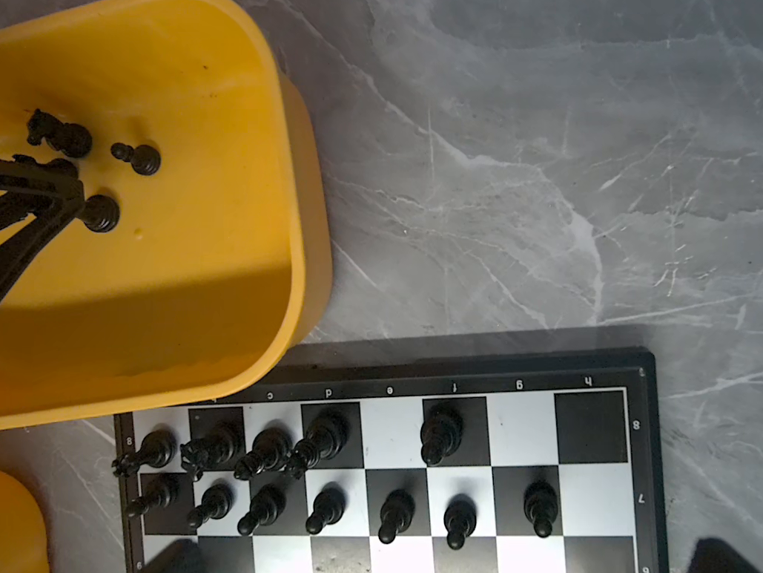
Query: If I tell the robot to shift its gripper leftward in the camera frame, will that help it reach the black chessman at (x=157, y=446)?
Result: Yes
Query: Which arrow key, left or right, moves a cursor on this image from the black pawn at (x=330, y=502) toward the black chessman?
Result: Left
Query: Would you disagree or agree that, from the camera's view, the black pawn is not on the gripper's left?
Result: Disagree
